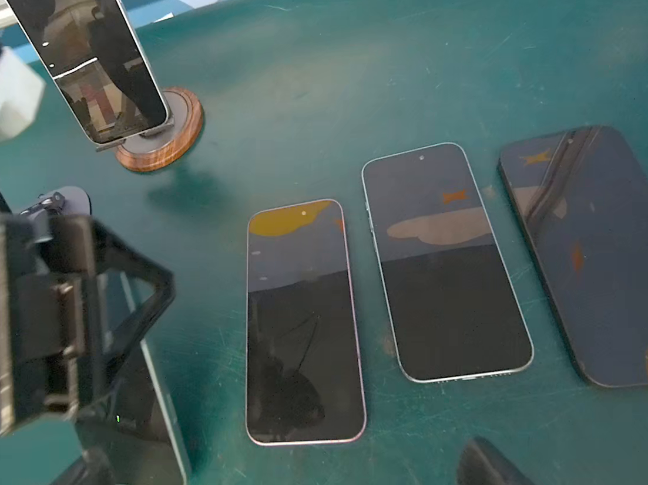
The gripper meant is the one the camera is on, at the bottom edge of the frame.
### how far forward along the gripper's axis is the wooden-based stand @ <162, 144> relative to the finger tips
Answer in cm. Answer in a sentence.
The gripper's remaining advance to be level with the wooden-based stand @ <162, 144> is 29 cm.

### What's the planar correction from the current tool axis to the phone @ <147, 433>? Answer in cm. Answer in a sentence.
Aligning the claw with the phone @ <147, 433> in the gripper frame takes 7 cm left and 10 cm down.

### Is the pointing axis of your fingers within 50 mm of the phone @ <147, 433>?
no

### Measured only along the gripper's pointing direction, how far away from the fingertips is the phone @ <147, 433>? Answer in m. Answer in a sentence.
The forward distance from the fingertips along the tool axis to the phone @ <147, 433> is 0.09 m.

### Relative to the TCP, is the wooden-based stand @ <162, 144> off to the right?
no

